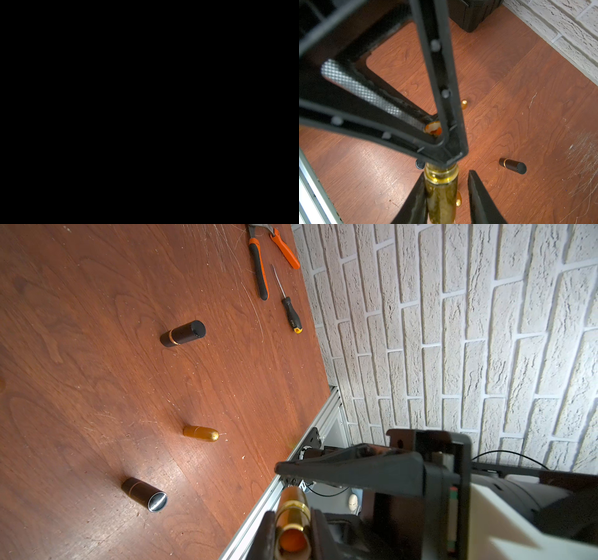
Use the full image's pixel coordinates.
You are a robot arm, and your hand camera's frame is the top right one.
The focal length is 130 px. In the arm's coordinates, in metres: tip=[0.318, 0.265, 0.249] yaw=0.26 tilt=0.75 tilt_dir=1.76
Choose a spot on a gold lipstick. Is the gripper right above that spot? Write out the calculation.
Gold lipstick: pixel (442, 194)
Where the gripper would land: (451, 179)
Gap right in the picture ≈ -0.007 m
Gap up in the picture ≈ -0.002 m
Picture right, in the arm's axes = (cos(yaw), sin(yaw)) = (cos(0.26), sin(0.26)) = (0.966, 0.257)
Picture up, in the arm's axes = (-sin(yaw), cos(yaw)) = (-0.257, 0.966)
Move = gap right × picture right + gap up × picture up = -0.007 × (0.966, 0.257) + (-0.002) × (-0.257, 0.966) = (-0.006, -0.004) m
New position = tip + move = (0.318, 0.265) + (-0.006, -0.004) = (0.312, 0.261) m
Length of the move = √((-0.006)² + (-0.004)²) = 0.007 m
Lined up (within 0.02 m)? 0.007 < 0.02, so yes
